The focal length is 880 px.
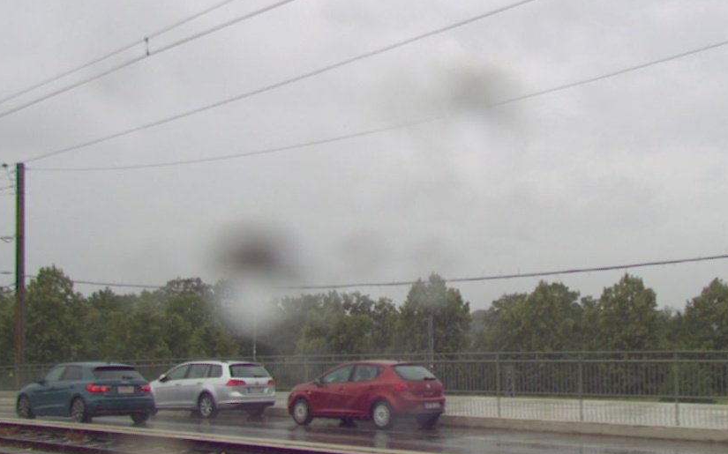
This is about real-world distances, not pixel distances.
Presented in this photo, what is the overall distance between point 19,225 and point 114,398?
96.8ft

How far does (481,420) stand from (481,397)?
5273mm

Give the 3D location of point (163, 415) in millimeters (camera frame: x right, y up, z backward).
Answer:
(-4378, -4041, -19171)

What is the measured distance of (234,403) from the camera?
2165cm

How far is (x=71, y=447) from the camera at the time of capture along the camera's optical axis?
1379cm

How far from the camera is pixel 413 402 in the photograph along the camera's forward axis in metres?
18.0

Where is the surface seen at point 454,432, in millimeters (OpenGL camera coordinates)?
(2022, -4427, -19071)

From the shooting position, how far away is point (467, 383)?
24.7 metres

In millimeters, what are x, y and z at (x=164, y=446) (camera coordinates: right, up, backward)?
(-2937, -3157, -12842)

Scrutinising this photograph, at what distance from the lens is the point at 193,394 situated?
22499 mm

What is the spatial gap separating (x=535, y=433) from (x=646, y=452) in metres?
2.44

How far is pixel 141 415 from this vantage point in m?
18.8

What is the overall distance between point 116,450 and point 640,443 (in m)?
9.37

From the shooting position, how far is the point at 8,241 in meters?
45.1

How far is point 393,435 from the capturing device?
17.9m

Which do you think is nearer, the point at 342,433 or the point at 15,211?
the point at 342,433

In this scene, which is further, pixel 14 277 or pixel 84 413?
pixel 14 277

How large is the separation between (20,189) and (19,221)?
170 cm

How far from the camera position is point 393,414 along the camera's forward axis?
17838mm

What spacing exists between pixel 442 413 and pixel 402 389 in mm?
1192
